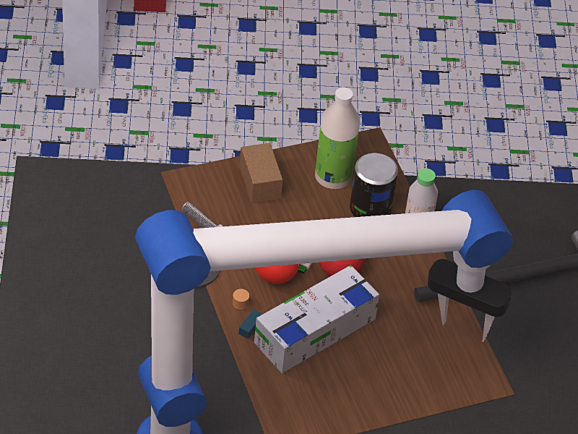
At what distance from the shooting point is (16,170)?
3422 millimetres

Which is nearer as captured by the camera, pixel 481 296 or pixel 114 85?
pixel 481 296

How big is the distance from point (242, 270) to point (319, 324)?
0.216m

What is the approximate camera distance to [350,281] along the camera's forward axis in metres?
3.218

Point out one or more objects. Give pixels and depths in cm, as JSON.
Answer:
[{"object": "block", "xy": [249, 324], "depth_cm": 320.8}, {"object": "cap", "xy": [240, 299], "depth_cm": 323.8}]

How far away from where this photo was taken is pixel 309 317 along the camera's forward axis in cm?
316.2

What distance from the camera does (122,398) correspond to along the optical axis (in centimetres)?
311.7

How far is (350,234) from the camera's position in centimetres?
278.7

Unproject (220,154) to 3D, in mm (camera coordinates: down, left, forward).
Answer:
(-152, 166, 4695)

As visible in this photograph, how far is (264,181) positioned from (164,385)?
60.1 centimetres

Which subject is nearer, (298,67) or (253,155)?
(253,155)

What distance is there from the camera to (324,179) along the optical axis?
3.432 meters

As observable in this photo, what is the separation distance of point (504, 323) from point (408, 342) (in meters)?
0.173

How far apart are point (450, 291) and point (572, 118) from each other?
6.295 feet

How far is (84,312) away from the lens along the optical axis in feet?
10.583

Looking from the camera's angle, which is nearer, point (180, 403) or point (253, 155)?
point (180, 403)

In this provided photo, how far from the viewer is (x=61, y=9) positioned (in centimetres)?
499.0

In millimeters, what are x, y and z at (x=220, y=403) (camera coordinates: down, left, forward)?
(300, 111, 3124)
